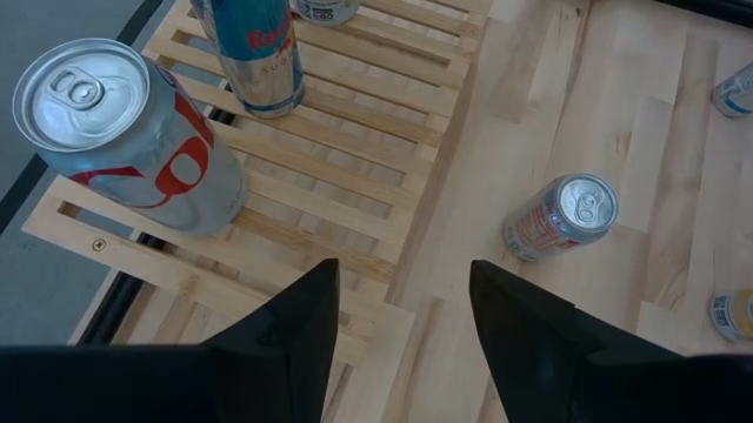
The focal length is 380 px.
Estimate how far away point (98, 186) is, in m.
0.166
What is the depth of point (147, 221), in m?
0.259
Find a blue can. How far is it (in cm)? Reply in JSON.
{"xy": [247, 25], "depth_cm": 20.1}
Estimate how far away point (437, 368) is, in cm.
40.0
